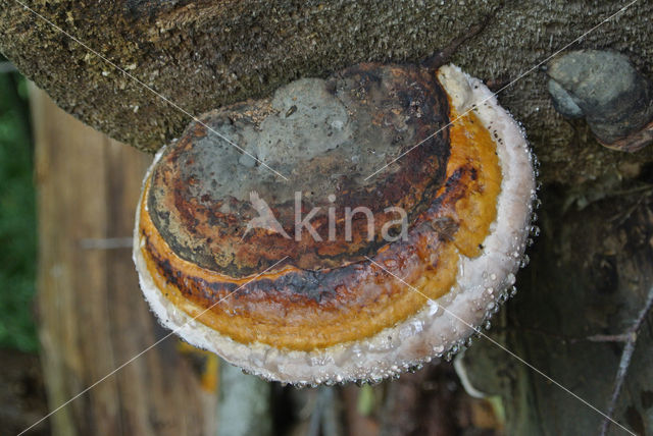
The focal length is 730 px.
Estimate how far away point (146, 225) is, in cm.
27.9
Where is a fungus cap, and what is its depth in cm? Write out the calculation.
Position in the image: (320, 231)
Edges: (140, 277), (532, 170)
Span in the image = √((532 − 140)² + (277 − 170)²) = 406 px
Actual span ≈ 14.5 cm
Depth = focal length × actual span ÷ span in the image = 730 × 14.5 ÷ 406 = 26.1 cm
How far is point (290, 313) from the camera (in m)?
0.256
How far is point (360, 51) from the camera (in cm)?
28.3
